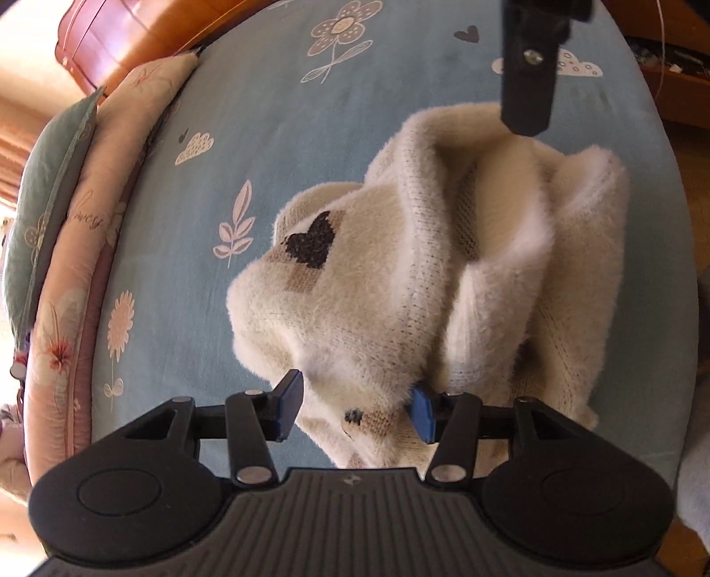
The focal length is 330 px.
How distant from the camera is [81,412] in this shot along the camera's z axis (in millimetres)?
593

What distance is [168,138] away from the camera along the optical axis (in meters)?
0.662

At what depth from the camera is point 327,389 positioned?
0.148 m

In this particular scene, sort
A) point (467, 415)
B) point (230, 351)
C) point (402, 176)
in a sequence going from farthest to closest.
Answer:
point (230, 351), point (402, 176), point (467, 415)

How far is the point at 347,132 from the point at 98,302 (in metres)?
0.721

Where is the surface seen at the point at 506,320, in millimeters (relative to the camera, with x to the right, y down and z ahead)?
(55, 7, 109)

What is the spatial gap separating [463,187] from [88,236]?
0.802 metres

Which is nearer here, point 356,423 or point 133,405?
point 356,423

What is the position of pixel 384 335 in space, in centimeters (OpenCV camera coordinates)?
(1.4, 1.5, 13.6)

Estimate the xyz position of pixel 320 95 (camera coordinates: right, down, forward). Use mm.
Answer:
(-43, -288, 402)

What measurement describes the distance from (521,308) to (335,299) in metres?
0.084

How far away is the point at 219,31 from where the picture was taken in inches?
27.63

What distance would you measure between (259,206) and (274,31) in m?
0.504

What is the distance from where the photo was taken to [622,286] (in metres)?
0.188

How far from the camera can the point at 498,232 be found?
13.6cm

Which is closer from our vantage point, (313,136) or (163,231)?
(313,136)

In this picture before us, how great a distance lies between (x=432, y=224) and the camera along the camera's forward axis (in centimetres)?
14.0

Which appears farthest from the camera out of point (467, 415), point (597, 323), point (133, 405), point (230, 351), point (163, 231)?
point (163, 231)

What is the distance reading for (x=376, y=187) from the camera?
188 mm

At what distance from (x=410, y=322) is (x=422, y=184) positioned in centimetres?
6.5

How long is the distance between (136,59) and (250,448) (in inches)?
55.70

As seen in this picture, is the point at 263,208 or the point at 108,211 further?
the point at 108,211

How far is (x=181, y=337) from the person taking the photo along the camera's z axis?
1.425 feet
